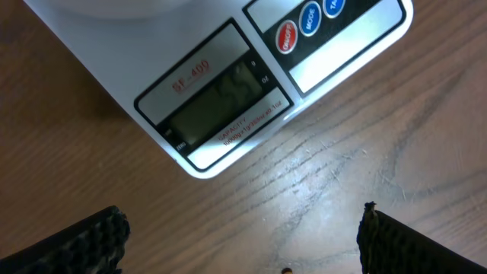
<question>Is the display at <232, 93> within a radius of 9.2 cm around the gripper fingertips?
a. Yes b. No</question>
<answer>a</answer>
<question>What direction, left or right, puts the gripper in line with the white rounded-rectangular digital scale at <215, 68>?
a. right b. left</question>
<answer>b</answer>
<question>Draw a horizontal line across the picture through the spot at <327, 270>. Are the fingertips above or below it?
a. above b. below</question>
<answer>a</answer>
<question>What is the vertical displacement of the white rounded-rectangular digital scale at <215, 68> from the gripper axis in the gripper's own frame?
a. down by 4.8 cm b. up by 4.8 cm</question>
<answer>b</answer>
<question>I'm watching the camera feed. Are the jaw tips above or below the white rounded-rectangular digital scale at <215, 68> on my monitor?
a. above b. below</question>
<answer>b</answer>
